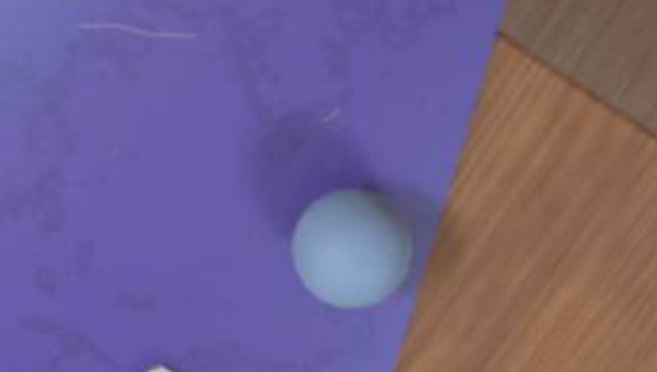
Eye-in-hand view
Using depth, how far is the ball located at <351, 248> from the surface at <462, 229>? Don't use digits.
six centimetres

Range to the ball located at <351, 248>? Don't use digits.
thirty-three centimetres

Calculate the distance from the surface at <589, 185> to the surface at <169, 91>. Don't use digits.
fifteen centimetres

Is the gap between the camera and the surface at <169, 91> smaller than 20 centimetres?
no

